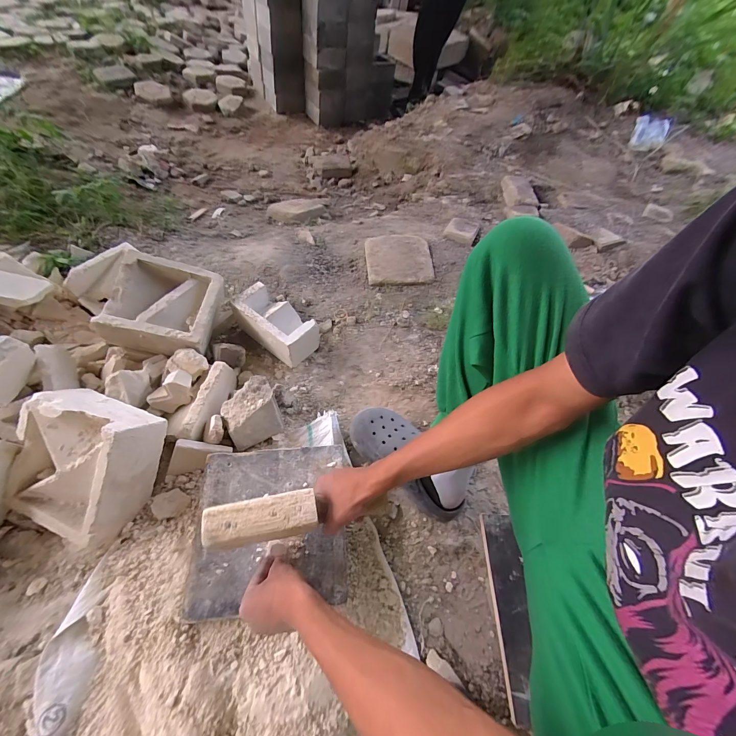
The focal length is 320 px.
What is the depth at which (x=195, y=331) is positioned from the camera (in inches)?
26.39

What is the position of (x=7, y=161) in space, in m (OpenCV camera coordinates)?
(-1.037, -0.595, 0.910)

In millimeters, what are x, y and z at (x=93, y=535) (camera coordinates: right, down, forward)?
(-421, 258, 486)

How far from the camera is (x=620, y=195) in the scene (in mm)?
1443

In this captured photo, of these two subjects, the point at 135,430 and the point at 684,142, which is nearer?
the point at 135,430

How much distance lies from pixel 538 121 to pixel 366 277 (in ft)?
4.980

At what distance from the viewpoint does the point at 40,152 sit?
121.4 centimetres

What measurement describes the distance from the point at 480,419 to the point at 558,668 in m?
0.237

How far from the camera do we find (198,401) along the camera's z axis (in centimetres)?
62.2

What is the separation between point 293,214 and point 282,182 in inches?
18.48

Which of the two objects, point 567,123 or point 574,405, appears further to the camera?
point 567,123

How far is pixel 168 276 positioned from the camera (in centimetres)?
72.2

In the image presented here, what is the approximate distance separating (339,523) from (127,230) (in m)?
1.058

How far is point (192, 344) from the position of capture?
676mm

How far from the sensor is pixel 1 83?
1.498 metres

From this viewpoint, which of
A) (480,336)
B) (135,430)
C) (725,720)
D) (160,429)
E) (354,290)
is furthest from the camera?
(354,290)

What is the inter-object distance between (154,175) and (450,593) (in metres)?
1.942

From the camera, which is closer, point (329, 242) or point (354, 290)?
point (354, 290)

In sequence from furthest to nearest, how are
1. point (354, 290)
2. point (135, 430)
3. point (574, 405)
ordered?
1. point (354, 290)
2. point (135, 430)
3. point (574, 405)

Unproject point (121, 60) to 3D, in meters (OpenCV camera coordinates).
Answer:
(-1.335, -1.668, 1.717)

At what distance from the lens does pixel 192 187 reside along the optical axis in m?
1.510

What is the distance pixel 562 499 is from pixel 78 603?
0.705 meters

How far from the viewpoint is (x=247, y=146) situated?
5.831ft
